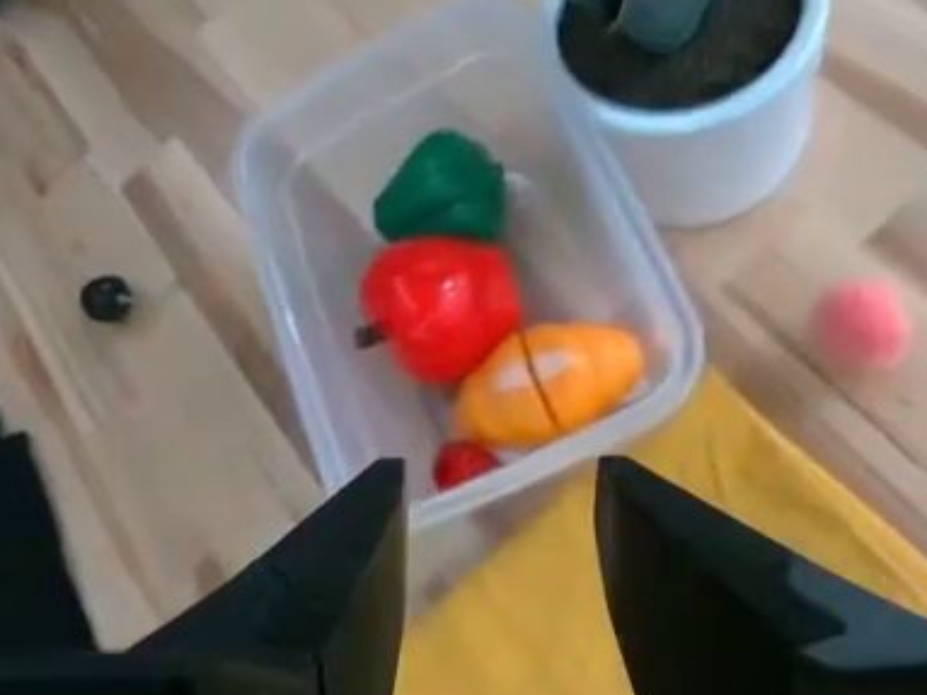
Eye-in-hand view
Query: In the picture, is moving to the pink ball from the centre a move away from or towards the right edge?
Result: Towards.
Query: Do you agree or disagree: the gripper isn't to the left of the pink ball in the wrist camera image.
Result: Disagree.
